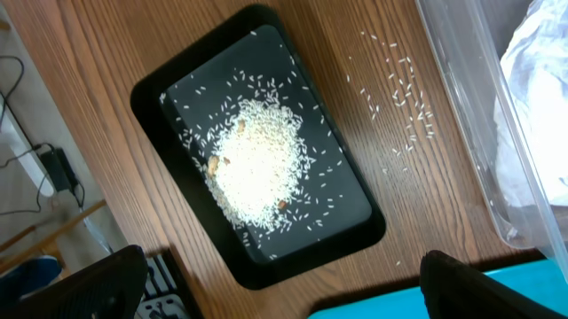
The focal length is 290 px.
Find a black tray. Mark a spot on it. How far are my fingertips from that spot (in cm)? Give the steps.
Where the fingertips would meet: pixel (282, 262), depth ~ 9.5 cm
Black tray: pixel (235, 50), depth ~ 31.9 cm
Ahead = object depth - fingertip depth = 31.9 - 9.5 = 22.4 cm
Right of the fingertips ~ -5.4 cm
Down from the fingertips ~ -15.6 cm
Straight-line distance = sqrt(ahead**2 + right**2 + down**2) = sqrt(22.4**2 + (-5.4)**2 + (-15.6)**2) = 27.8 cm
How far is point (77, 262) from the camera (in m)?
1.459
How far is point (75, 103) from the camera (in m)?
0.371
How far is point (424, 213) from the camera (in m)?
0.324
